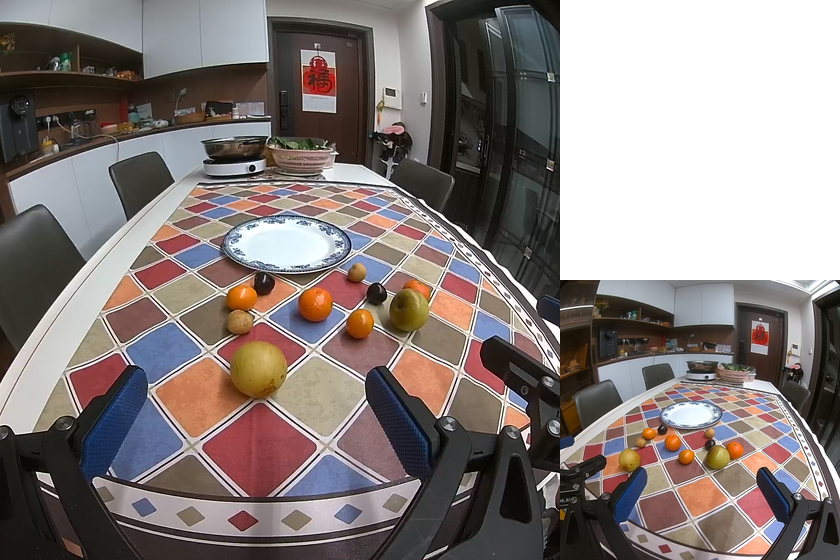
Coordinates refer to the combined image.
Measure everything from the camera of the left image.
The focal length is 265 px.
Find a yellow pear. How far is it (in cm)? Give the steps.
Position in the image: (259, 369)
Endpoints: (258, 340), (258, 398)
Apparent span = 398 - 340 = 58 px
Physical span ≈ 4.8 cm
Distance = focal length · physical span / apparent span = 265 · 4.8 / 58 = 21.9 cm
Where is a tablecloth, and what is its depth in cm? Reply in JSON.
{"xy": [259, 435], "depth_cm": 19.3}
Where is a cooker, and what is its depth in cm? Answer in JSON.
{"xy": [234, 167], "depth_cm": 87.1}
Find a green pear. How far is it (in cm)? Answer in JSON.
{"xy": [408, 308], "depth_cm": 25.4}
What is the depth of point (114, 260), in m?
0.445
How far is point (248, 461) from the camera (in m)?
0.174
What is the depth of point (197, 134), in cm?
180.8
